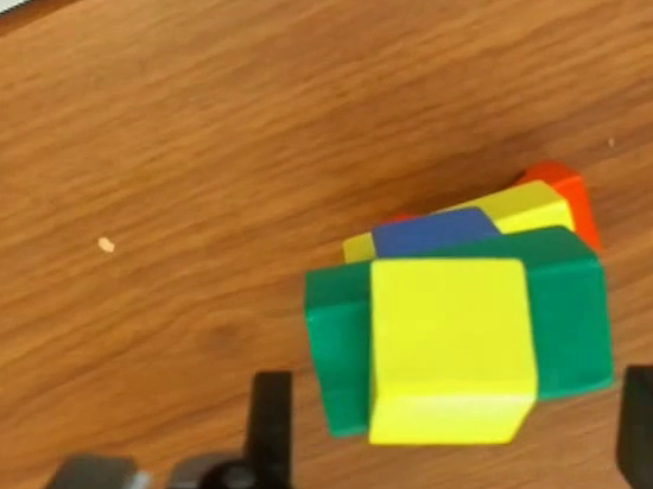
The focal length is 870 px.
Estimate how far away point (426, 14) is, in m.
0.264
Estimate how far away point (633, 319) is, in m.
0.296
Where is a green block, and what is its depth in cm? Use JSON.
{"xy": [566, 280], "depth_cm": 17.0}
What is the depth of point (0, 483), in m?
0.318
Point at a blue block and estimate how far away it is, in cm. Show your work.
Position in the image: (445, 229)
Endpoints: (374, 245), (490, 220)
Apparent span = sqrt((490 - 374)^2 + (245 - 220)^2) = 119 px
Physical span: about 2.9 cm
Depth = focal length * physical span / apparent span = 870 * 2.9 / 119 = 21.2 cm
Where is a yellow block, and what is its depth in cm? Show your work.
Position in the image: (450, 322)
Endpoints: (453, 259), (453, 443)
Apparent span = 443 - 259 = 184 px
Physical span: about 3.7 cm
Depth = focal length * physical span / apparent span = 870 * 3.7 / 184 = 17.5 cm
